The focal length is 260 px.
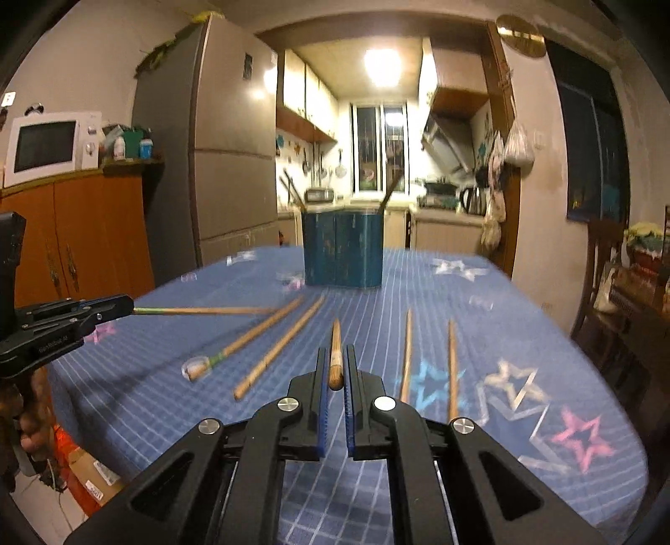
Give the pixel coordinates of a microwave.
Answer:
[46,147]

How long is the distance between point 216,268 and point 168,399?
1.612 ft

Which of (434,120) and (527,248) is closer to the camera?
(527,248)

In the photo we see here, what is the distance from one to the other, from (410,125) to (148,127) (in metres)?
3.201

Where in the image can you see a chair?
(592,280)

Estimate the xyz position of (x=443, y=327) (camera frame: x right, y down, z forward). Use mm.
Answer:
(144, 55, 317)

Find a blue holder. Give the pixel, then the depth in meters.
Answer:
(344, 250), 0.436 meters

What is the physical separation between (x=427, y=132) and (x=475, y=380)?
2790 millimetres

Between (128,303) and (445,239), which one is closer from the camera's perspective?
(128,303)

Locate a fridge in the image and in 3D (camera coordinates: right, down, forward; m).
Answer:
(226, 138), at (-0.439, -0.600, 0.869)

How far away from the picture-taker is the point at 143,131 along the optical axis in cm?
71.9

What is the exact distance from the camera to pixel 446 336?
29.3cm

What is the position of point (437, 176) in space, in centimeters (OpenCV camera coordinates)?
(135.1, -142.0, 295.4)

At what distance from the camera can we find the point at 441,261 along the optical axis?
641mm

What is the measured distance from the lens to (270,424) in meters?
0.068

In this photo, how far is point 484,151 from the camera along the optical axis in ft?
4.897

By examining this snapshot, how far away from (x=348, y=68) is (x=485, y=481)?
3.058 meters

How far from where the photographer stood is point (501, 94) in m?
0.900

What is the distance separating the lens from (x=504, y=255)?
121.7 centimetres

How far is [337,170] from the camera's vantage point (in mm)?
3330

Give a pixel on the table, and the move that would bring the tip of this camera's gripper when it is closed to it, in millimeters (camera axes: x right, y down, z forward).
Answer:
[423, 482], offset (19, 8, -86)

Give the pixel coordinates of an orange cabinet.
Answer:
(84, 235)
